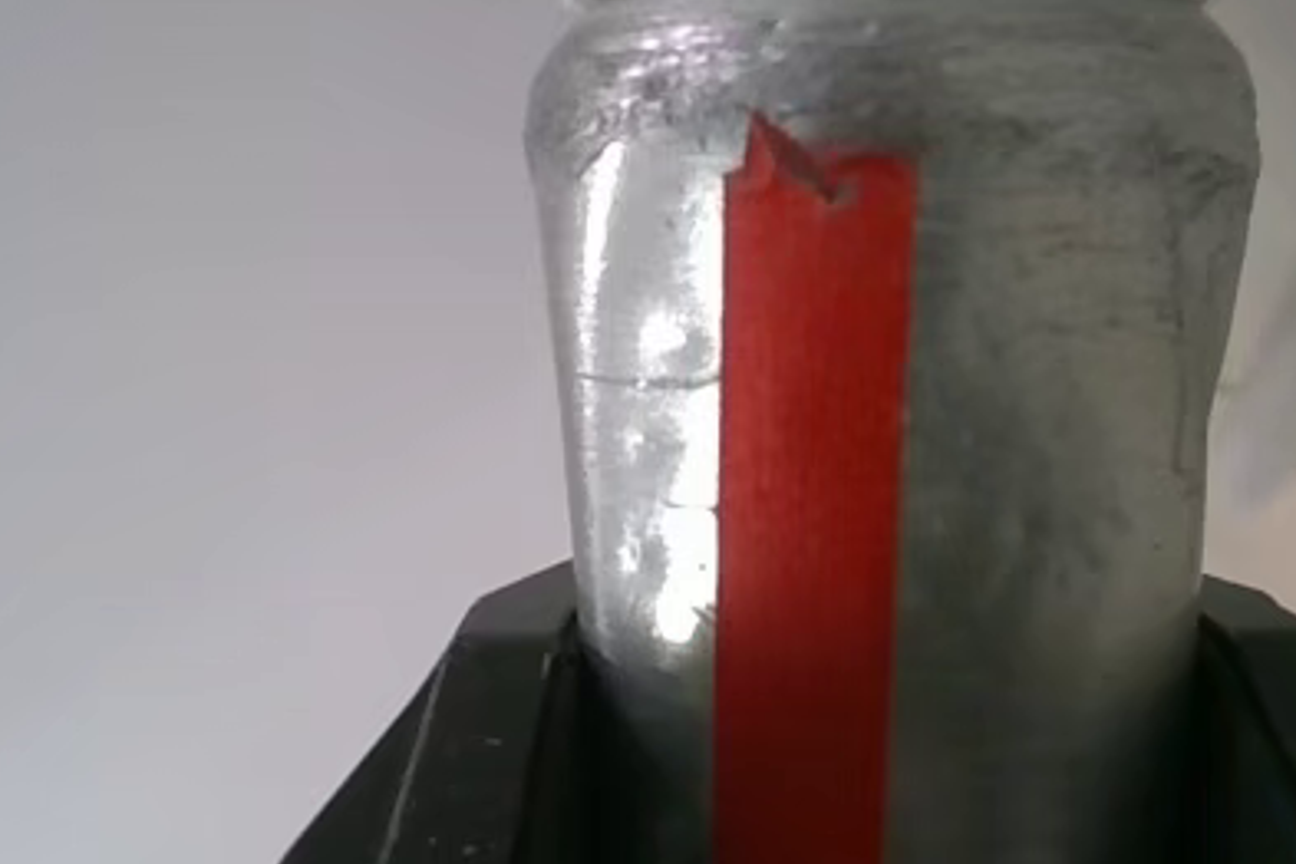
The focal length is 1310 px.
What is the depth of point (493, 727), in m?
0.071
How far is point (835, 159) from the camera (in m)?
0.061
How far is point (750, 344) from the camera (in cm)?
6.4
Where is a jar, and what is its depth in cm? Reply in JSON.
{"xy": [892, 588], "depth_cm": 6.6}
